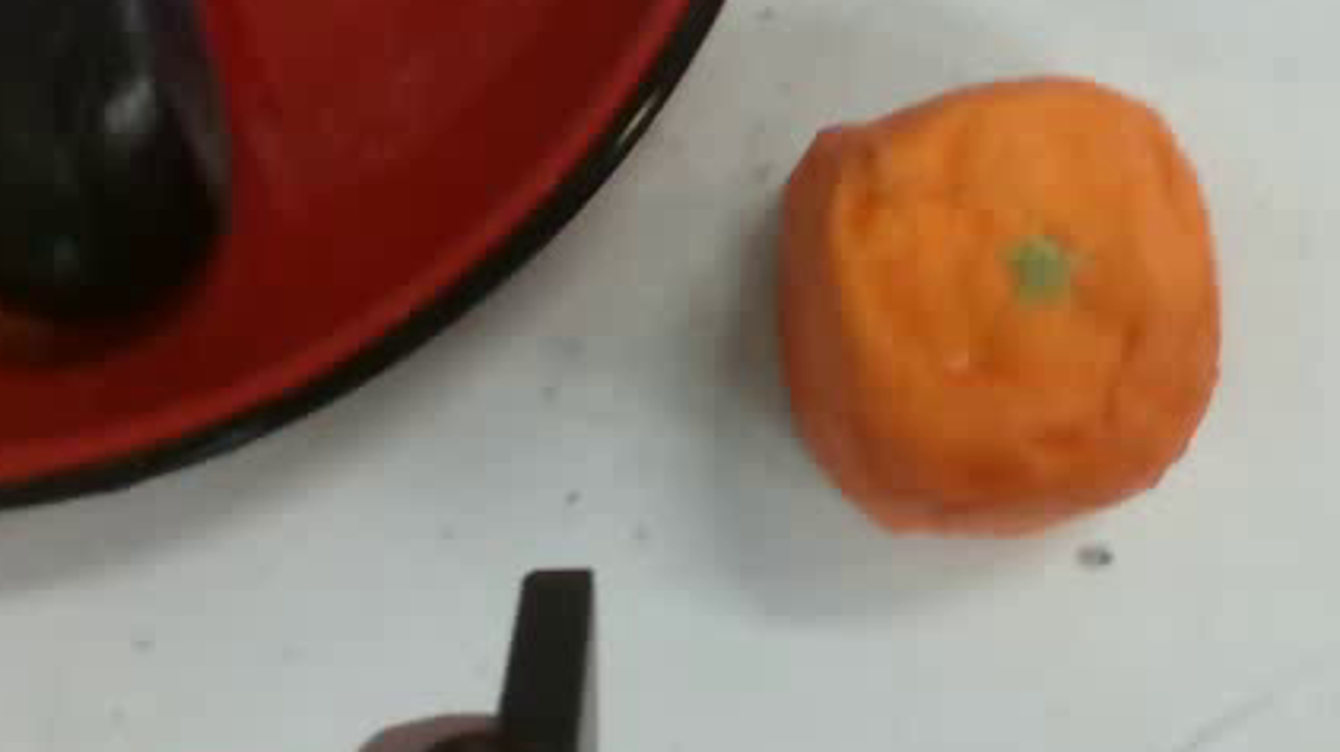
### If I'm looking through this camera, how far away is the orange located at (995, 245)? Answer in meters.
Looks like 0.229 meters.

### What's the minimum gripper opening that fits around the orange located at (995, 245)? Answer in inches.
Probably around 2.2 inches.

